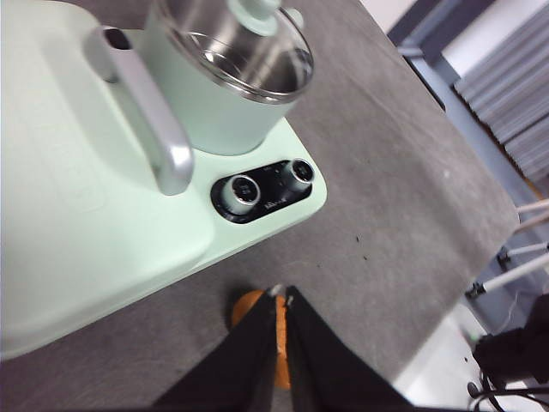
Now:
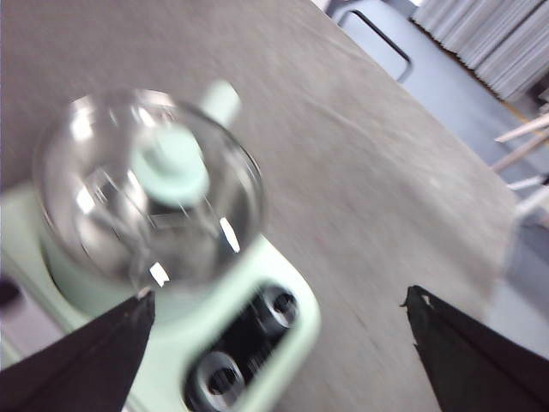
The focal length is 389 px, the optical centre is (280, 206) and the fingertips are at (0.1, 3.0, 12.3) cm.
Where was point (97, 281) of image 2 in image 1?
[188, 55]
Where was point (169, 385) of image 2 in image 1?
[202, 187]
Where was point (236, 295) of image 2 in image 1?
[264, 160]
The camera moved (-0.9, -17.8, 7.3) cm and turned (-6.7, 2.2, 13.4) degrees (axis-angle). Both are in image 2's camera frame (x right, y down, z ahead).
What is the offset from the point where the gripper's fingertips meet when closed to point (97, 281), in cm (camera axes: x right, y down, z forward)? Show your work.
Match in image 1: (188, 55)
Lens distortion: small
With the camera's turn undone = (188, 55) rotated by (6.7, -2.2, -13.4) degrees = (127, 28)
Parallax in y = 28 - 281 = -253 px
Pixels from centre = 28 - 206 = -178 px
Depth = (focal length × move down - pixels from centre × move ahead) / parallax = (389 × (-17.8) - (-178) × 7.3) / (-253) = (-6924.2 - (-1299.4)) / (-253) = -5624.8 / (-253) = 22.2 cm
Right of the camera = (x - centre x) × depth / focal length = (97 - 280) × 22.2 / 389 = -10.4 cm
Down from the camera = (y - centre y) × depth / focal length = (281 - 206) × 22.2 / 389 = 4.3 cm
From the fingertips = (right, down, depth) - fingertips = (-10.4, 4.3, 22.2) - (0.1, 3.0, 12.3) = (-10.5, 1.3, 9.9) cm
Between the fingers? no
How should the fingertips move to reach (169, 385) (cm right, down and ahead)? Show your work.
Match in image 1: (202, 187)
Lens distortion: small
With the camera's turn undone = (202, 187) rotated by (6.7, -2.2, -13.4) degrees = (178, 162)
Parallax in y = 162 - 385 = -223 px
Pixels from centre = 162 - 206 = -44 px
Depth = (focal length × move down - pixels from centre × move ahead) / parallax = (389 × (-17.8) - (-44) × 7.3) / (-223) = (-6924.2 - (-321.2)) / (-223) = -6603 / (-223) = 29.6 cm
Right of the camera = (x - centre x) × depth / focal length = (169 - 280) × 29.6 / 389 = -8.4 cm
Down from the camera = (y - centre y) × depth / focal length = (385 - 206) × 29.6 / 389 = 13.6 cm
From the fingertips = (right, down, depth) - fingertips = (-8.4, 13.6, 29.6) - (0.1, 3.0, 12.3) = (-8.5, 10.6, 17.3) cm
Between the fingers? no
